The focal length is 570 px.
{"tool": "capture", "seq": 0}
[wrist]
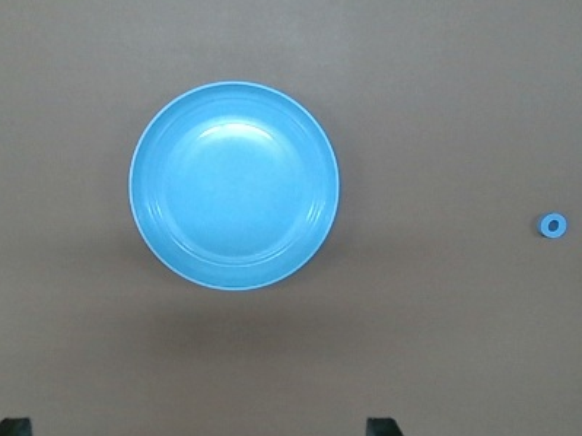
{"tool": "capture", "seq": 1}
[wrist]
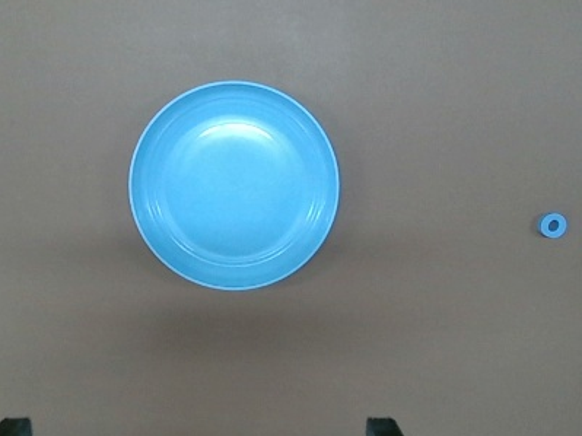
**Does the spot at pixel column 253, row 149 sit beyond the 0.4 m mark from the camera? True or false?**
true

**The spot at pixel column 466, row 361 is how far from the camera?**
0.600 m

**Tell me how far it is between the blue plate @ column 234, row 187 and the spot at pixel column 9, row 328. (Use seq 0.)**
0.277 m

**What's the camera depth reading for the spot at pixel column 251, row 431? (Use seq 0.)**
0.596 m

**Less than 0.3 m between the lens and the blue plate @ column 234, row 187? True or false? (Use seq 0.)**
false

